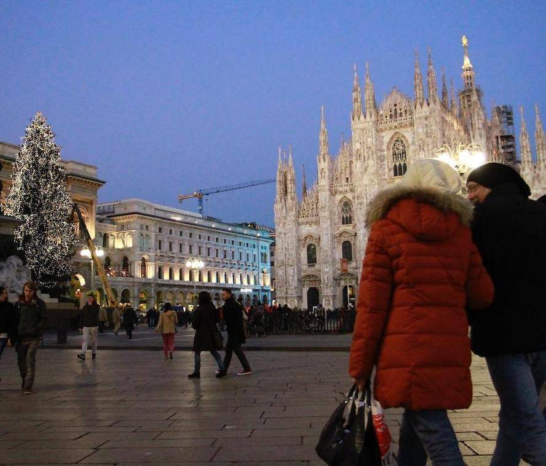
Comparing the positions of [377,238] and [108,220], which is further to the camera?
[108,220]

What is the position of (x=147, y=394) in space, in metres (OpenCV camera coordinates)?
(-1.65, 2.13, 7.46)

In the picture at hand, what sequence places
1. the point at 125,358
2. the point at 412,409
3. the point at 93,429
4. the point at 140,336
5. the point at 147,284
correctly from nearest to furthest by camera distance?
1. the point at 412,409
2. the point at 93,429
3. the point at 125,358
4. the point at 140,336
5. the point at 147,284

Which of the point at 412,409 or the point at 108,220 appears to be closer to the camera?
the point at 412,409

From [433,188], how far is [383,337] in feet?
2.43

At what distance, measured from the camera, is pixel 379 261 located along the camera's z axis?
2.62 metres

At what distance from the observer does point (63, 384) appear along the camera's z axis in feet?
28.6

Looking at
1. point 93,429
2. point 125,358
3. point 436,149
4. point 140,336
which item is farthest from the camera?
point 436,149

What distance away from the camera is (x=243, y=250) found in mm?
77688

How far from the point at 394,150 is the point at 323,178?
6.83 metres

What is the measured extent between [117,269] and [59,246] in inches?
1021

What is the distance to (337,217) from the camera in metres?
52.5

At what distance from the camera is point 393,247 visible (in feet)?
8.59

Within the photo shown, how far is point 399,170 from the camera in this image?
164 ft

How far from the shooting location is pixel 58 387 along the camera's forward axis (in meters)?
8.37

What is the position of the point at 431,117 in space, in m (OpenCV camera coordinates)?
(13.24, -9.63, 47.22)

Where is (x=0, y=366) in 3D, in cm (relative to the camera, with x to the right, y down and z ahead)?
(-570, 281, 1188)

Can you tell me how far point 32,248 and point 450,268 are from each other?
112 ft

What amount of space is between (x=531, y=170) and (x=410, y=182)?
50.5 m

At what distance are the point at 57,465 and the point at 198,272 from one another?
64163 mm

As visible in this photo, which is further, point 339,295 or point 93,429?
point 339,295

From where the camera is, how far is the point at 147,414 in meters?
5.95

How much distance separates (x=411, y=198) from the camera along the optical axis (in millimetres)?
2686
